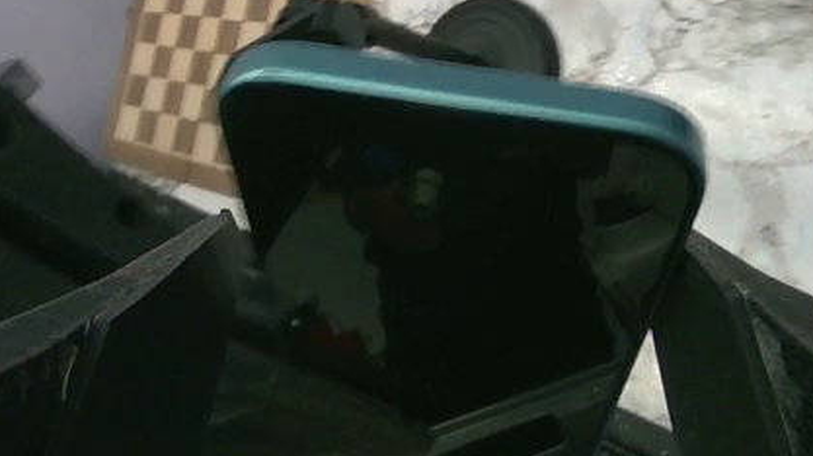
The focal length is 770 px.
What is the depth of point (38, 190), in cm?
16.0
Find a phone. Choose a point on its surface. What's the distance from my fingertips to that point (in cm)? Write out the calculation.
Where the fingertips would meet: at (439, 234), depth ≈ 14.9 cm
Phone: at (472, 230), depth ≈ 12.0 cm
Forward = object depth - fingertip depth = 12.0 - 14.9 = -2.9 cm
Right of the fingertips ≈ 0.6 cm
Down from the fingertips ≈ -0.4 cm
Distance = sqrt(forward^2 + right^2 + down^2) = sqrt((-2.9)^2 + 0.6^2 + (-0.4)^2) = 3.0 cm
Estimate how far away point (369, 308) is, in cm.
14.3
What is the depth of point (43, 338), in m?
0.09
